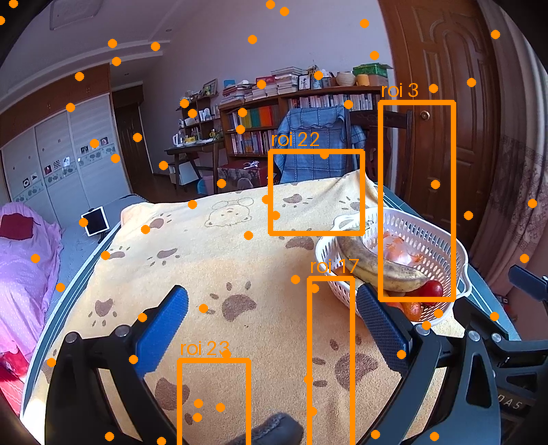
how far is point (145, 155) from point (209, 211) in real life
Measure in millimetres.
5458 millimetres
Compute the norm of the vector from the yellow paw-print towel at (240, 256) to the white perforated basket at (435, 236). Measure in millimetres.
286 millimetres
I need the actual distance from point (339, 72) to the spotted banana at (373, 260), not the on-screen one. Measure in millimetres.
1536 millimetres
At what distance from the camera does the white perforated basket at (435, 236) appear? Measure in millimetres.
218 millimetres
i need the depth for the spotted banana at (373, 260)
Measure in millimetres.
193 millimetres
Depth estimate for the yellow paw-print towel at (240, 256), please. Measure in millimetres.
320 millimetres
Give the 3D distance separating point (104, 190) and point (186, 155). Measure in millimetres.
1588 millimetres
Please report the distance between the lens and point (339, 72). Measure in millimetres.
1157 millimetres
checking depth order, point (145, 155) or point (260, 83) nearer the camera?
point (260, 83)
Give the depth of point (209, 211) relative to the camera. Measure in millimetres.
459 millimetres
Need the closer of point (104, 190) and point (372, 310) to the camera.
point (372, 310)
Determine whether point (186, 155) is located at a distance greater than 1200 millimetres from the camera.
yes
